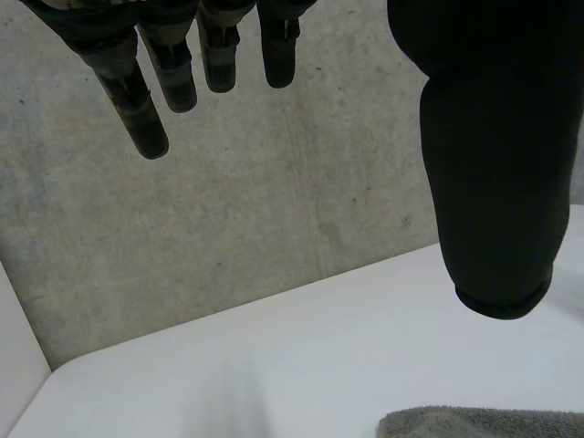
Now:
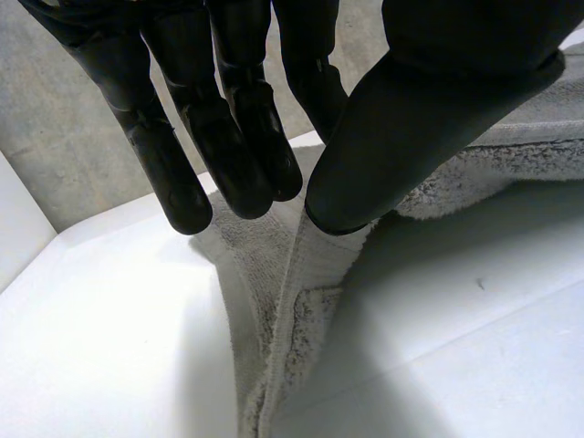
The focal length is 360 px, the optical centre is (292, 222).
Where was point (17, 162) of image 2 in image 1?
[29, 307]
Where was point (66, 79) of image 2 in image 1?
[85, 243]
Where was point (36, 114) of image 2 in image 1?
[55, 269]
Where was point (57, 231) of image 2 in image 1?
[52, 368]
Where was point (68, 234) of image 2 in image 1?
[62, 376]
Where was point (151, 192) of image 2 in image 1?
[142, 335]
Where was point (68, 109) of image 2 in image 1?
[83, 266]
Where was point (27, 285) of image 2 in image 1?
out of view
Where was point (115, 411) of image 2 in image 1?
out of view
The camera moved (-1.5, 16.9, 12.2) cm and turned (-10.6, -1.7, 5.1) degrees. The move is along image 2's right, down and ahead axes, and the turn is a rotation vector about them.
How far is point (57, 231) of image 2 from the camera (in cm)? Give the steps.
Match in image 1: (52, 368)
Lens distortion: small
Corrected for the turn = (52, 368) rotated by (10.6, 1.7, -5.1) degrees = (90, 312)
Disparity in y = 312 - 231 = 81 px
Pixels from centre = 312 - 222 = 90 px
Depth = (focal length * move down - pixels from centre * move ahead) / disparity = (360 * 16.9 - 90 * 12.2) / 81 = (6084 - 1098) / 81 = 4986 / 81 = 61.6 cm
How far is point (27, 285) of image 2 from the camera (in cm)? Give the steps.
Match in image 1: out of view, so can't triangulate
Depth ~ 41.1 cm
